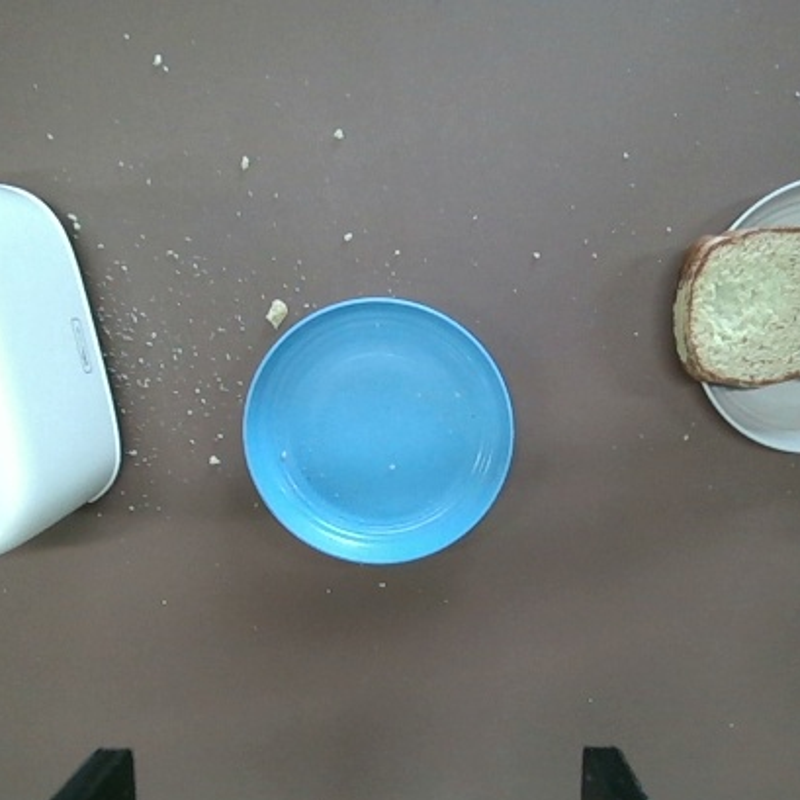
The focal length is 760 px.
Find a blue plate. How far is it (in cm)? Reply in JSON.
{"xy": [378, 431], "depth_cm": 57.6}
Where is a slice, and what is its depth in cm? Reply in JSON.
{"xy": [765, 294], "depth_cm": 52.4}
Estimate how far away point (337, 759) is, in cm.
65.1
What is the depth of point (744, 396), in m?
0.570
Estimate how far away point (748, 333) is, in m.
0.529
